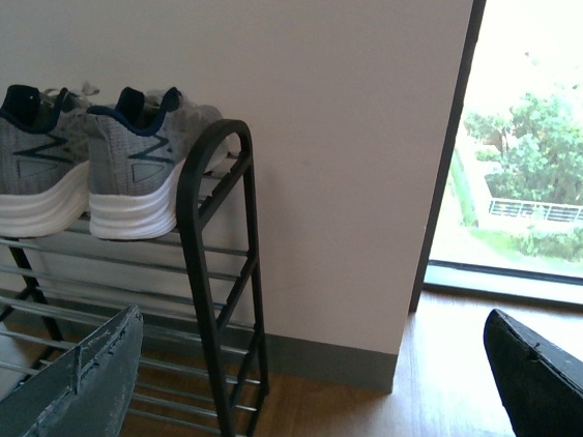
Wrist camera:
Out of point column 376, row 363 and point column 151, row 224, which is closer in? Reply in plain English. Between point column 151, row 224 and point column 376, row 363, the nearer to the camera turns out to be point column 151, row 224.
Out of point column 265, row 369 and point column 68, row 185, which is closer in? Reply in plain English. Between point column 68, row 185 and point column 265, row 369, the nearer to the camera turns out to be point column 68, row 185.
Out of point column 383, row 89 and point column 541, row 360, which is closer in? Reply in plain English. Between point column 541, row 360 and point column 383, row 89, the nearer to the camera turns out to be point column 541, row 360.
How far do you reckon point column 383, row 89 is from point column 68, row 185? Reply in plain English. The straight-line distance between point column 383, row 89 and point column 68, row 185 is 0.373 m.
